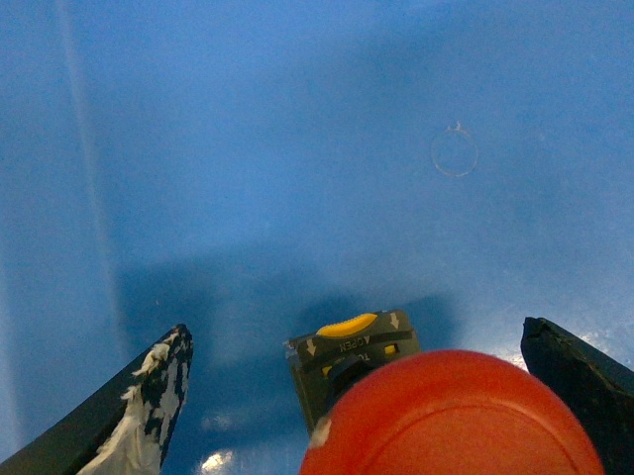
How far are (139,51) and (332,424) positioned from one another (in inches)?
4.84

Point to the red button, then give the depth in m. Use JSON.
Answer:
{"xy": [451, 415], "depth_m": 0.058}

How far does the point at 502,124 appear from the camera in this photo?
13.2cm

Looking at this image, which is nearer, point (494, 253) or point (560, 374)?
point (560, 374)

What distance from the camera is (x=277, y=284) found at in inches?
4.63

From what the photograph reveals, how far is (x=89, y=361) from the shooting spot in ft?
0.344

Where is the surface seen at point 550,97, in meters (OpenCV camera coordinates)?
(0.076, -0.051, 0.135)

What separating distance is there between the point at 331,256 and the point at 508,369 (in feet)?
0.215

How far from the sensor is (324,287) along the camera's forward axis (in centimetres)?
11.9

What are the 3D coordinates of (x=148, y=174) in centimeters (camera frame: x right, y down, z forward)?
(-5.4, -2.2, 11.9)

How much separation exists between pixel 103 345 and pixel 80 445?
0.052 metres

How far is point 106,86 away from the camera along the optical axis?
0.398ft

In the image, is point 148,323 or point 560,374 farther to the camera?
point 148,323

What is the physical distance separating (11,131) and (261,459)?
4.50 inches

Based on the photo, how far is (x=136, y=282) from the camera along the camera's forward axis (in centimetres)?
11.3

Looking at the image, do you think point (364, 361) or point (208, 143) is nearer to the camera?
point (364, 361)

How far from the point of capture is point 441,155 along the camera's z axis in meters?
0.129

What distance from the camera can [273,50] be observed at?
0.127 m
